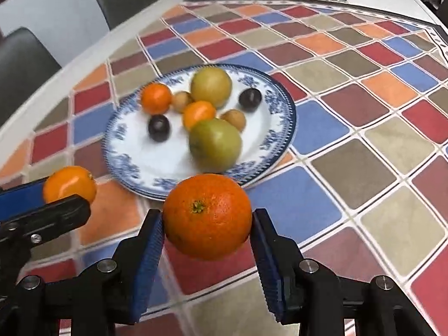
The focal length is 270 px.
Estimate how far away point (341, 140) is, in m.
0.250
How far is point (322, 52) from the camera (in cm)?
37.5
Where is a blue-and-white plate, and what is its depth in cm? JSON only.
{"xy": [149, 168], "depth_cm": 26.1}
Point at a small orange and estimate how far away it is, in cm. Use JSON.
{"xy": [156, 96], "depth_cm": 30.5}
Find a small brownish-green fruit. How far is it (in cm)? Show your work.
Location: (213, 138)
Opposite edges: (189, 145), (241, 145)
Apparent size = 241 - 189 = 52 px
Physical size ≈ 4.5 cm
Distance from the camera = focal length * physical size / apparent size = 270 * 4.5 / 52 = 23.4 cm
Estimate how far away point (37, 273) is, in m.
0.197
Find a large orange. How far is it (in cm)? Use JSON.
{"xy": [206, 212], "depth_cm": 10.6}
